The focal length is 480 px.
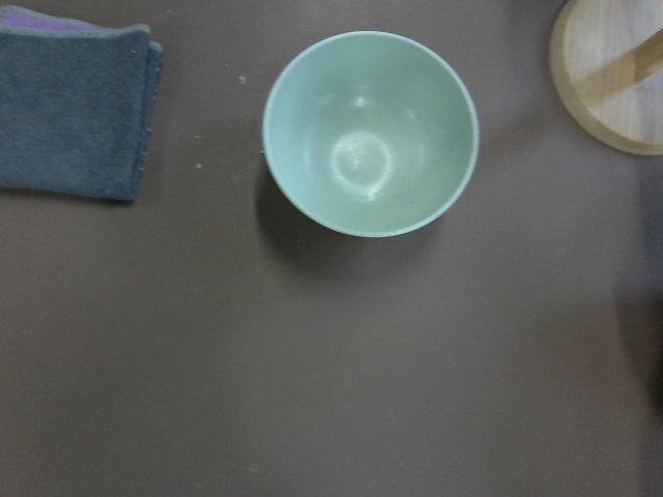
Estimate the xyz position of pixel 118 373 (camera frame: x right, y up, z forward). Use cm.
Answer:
(-14.2, -8.4, 31.8)

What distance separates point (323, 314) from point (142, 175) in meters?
0.161

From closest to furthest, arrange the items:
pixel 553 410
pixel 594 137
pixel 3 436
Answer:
pixel 3 436
pixel 553 410
pixel 594 137

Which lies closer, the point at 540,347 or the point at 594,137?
the point at 540,347

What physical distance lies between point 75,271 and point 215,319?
0.100 meters

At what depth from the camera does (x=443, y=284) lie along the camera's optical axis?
347mm

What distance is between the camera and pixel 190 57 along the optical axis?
354mm

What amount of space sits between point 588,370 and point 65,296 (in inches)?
14.60

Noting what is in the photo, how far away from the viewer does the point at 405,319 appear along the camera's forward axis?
0.340 metres

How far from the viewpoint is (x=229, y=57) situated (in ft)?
1.171

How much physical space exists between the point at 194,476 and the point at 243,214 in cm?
17.7

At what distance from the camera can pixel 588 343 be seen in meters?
0.350

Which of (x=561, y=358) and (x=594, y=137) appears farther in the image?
(x=594, y=137)

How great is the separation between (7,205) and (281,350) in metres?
0.212

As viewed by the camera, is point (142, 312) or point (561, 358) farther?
point (561, 358)

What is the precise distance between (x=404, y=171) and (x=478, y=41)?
0.422 ft

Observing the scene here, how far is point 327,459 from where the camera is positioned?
322mm

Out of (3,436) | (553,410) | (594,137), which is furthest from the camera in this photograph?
(594,137)

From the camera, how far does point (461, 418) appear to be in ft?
1.095

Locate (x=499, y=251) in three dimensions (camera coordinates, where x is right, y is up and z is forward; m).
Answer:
(0.123, -0.003, 0.354)

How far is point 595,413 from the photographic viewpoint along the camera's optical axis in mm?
343

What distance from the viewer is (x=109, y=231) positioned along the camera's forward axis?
1.085 ft

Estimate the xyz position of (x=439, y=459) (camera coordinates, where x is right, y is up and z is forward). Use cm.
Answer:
(7.3, -14.6, 32.8)
